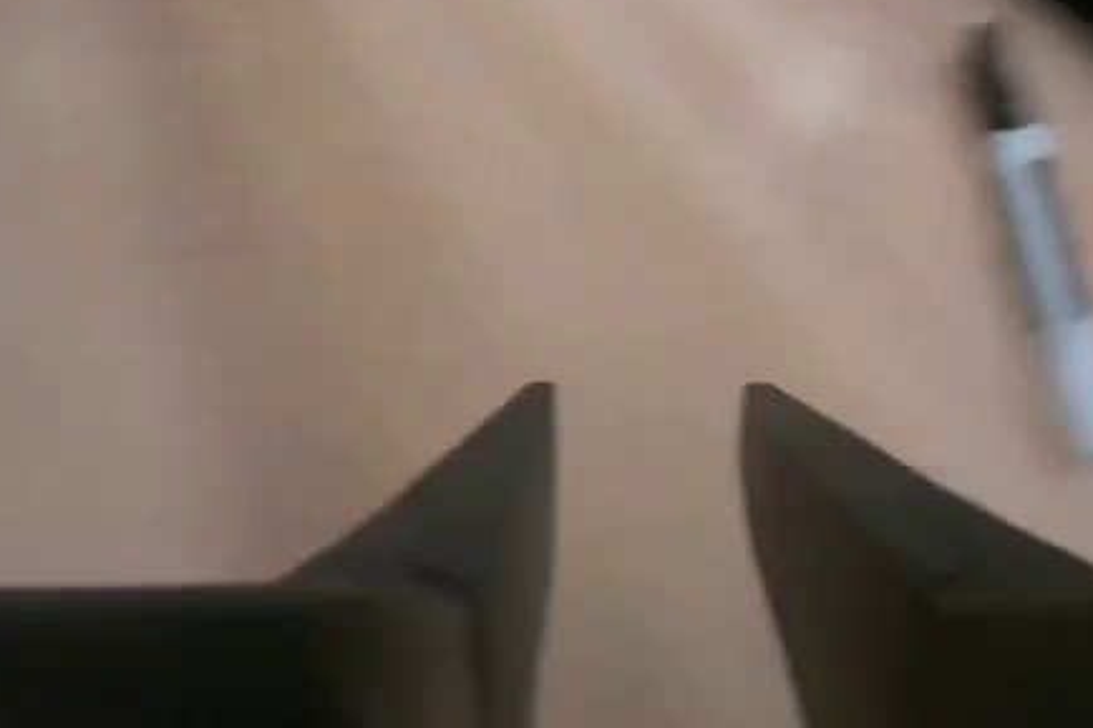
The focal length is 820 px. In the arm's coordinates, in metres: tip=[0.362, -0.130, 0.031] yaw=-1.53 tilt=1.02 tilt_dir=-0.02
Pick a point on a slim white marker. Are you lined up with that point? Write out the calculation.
Slim white marker: pixel (1079, 353)
Going straight down, the gripper lands at: (610, 546)
Error right in the picture ≈ 0.108 m
Error up in the picture ≈ 0.048 m
Picture right, in the arm's axes = (cos(yaw), sin(yaw)) = (cos(-1.53), sin(-1.53)) = (0.041, -0.999)
Picture up, in the arm's axes = (-sin(yaw), cos(yaw)) = (0.999, 0.041)
Move = error right * picture right + error up * picture up = 0.108 * (0.041, -0.999) + 0.048 * (0.999, 0.041) = (0.052, -0.106) m
Goal = tip + move = (0.362, -0.130) + (0.052, -0.106) = (0.414, -0.236) m
Length of the move = sqrt(0.052^2 + (-0.106)^2) = 0.118 m
Lined up (within 0.02 m)? 0.118 >= 0.02, so no
